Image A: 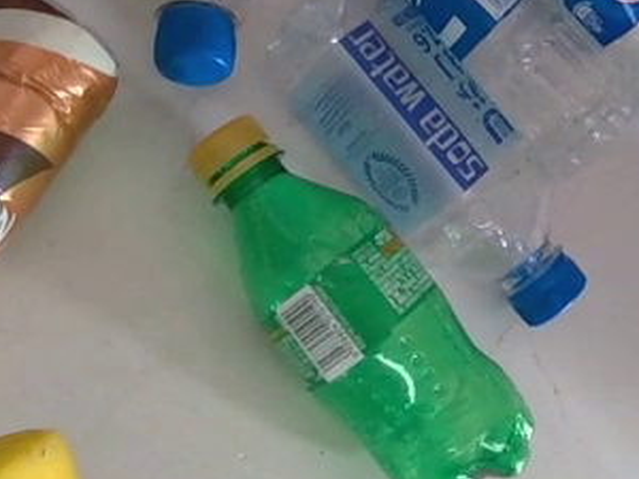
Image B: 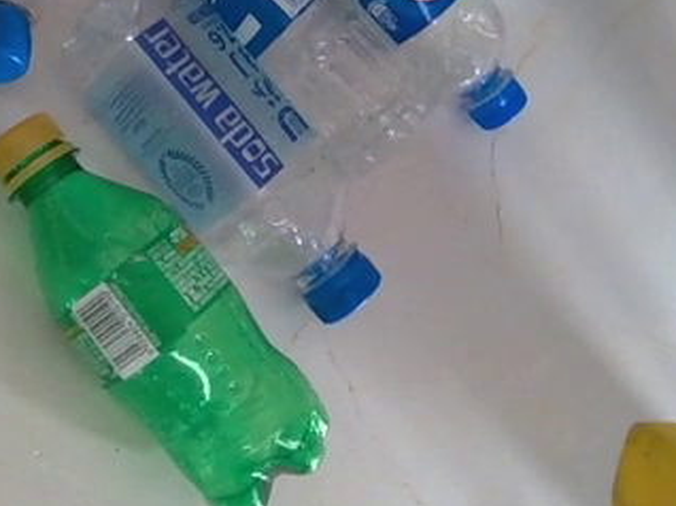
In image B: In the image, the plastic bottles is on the left.
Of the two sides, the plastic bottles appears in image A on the right.
